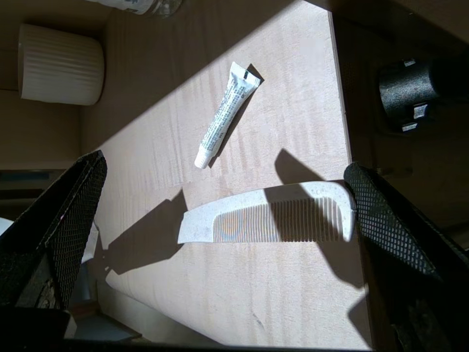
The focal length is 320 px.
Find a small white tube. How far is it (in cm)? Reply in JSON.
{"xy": [226, 114], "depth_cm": 18.9}
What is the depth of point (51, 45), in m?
0.38
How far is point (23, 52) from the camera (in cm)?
36.8
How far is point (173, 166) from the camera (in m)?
0.27
